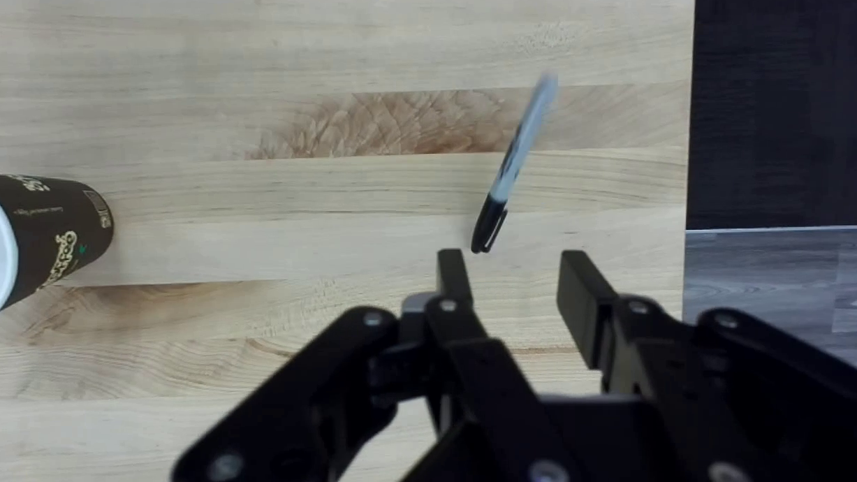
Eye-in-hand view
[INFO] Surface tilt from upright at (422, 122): 90 degrees
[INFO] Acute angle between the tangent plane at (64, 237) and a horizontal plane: 81 degrees
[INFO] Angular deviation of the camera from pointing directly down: 9 degrees
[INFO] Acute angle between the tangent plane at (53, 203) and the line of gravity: 9 degrees
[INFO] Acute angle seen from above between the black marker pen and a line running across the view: 67 degrees
